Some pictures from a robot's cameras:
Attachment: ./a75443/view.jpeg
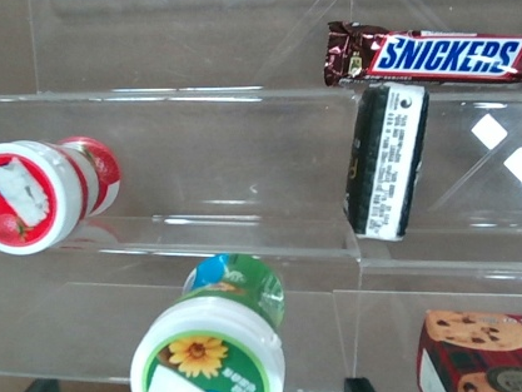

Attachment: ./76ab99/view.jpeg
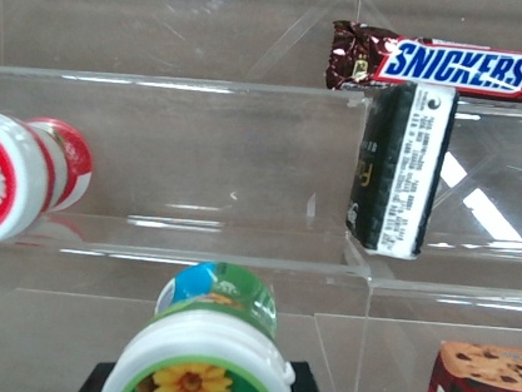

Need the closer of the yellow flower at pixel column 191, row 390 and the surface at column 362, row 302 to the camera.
yellow flower at pixel column 191, row 390
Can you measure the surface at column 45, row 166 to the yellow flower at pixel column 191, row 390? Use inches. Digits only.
4.8
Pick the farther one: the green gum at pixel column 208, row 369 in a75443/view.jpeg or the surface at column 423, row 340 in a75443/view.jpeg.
surface at column 423, row 340 in a75443/view.jpeg
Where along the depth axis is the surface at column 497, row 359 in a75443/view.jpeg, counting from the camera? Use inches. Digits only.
7.7
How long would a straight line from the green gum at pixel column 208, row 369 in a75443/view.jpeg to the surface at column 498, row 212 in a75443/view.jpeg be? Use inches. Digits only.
11.6
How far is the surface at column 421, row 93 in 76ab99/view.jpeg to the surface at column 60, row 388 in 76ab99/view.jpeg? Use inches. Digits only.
8.0
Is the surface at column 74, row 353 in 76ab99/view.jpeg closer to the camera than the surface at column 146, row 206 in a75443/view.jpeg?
Yes.
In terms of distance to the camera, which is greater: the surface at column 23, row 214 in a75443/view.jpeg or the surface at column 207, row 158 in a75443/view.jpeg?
surface at column 207, row 158 in a75443/view.jpeg
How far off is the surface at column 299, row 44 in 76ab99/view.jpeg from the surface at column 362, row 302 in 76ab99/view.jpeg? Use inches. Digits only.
7.7
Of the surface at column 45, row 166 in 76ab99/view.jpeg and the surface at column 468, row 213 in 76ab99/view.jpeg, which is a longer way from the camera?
surface at column 468, row 213 in 76ab99/view.jpeg
